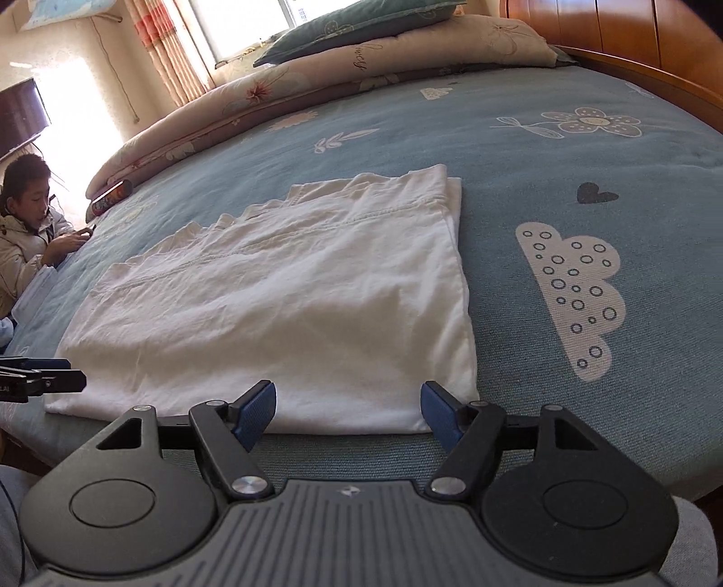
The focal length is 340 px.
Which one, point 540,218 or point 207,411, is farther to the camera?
point 540,218

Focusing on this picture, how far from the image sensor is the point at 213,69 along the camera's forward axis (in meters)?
2.06

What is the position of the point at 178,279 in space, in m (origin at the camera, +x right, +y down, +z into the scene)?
(-0.176, -0.032, 0.313)

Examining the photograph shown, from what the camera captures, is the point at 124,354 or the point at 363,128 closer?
the point at 124,354

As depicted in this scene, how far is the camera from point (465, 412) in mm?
98

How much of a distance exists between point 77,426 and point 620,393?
1.364 ft

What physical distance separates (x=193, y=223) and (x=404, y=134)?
0.33 meters

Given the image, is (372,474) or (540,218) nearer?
(372,474)

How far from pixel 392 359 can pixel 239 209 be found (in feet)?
1.14

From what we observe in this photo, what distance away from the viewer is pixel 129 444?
72 mm

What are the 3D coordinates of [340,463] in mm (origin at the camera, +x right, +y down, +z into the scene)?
(-5, 74, 151)

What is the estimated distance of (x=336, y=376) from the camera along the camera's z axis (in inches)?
7.28

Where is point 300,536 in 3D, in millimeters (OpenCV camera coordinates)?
(-8, 36, 45)

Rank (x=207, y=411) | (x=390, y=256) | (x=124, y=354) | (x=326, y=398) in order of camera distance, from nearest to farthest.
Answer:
(x=207, y=411)
(x=326, y=398)
(x=390, y=256)
(x=124, y=354)

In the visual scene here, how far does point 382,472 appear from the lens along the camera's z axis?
0.464ft

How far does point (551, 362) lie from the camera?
15.1 centimetres

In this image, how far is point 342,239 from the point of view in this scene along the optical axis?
10.07 inches

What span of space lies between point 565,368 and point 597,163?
0.828 feet

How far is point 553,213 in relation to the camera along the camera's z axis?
0.733ft

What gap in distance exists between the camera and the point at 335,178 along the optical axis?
392 millimetres

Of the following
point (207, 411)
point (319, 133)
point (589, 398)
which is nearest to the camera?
point (207, 411)

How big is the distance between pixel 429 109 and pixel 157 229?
524 millimetres

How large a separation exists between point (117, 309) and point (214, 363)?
0.698 ft
